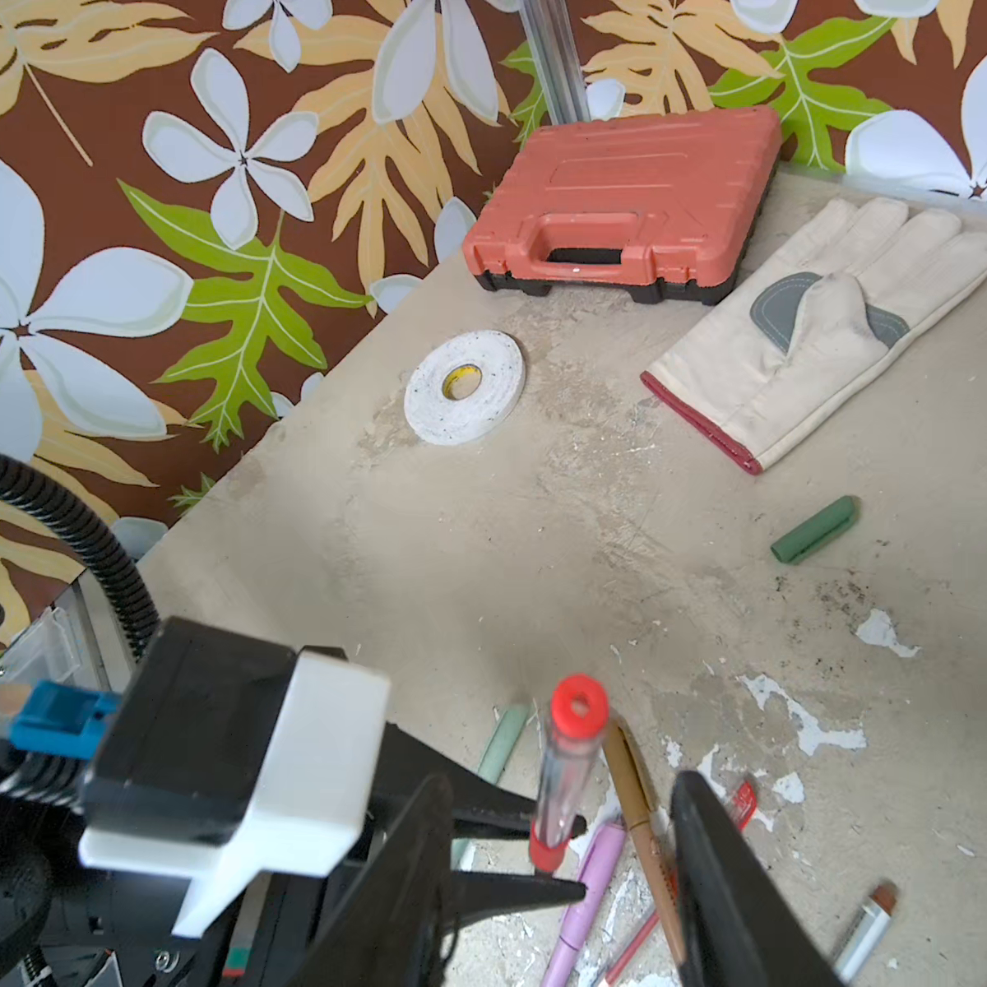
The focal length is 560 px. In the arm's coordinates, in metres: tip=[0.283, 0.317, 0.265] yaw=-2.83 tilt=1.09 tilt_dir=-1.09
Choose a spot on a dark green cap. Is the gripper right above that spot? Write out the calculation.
Dark green cap: pixel (814, 529)
Going straight down, the gripper lands at: (703, 872)
Offset right in the image ~ 0.094 m
Offset up in the image ~ 0.168 m
Image right, in the arm's axes = (cos(yaw), sin(yaw)) = (cos(-2.83), sin(-2.83)) = (-0.952, -0.307)
Image up, in the arm's axes = (-sin(yaw), cos(yaw)) = (0.307, -0.952)
Move = offset right * image right + offset up * image up = 0.094 * (-0.952, -0.307) + 0.168 * (0.307, -0.952) = (-0.038, -0.189) m
New position = tip + move = (0.283, 0.317) + (-0.038, -0.189) = (0.245, 0.128) m
Length of the move = sqrt((-0.038)**2 + (-0.189)**2) = 0.193 m
Lined up (within 0.02 m)? 0.193 >= 0.02, so no
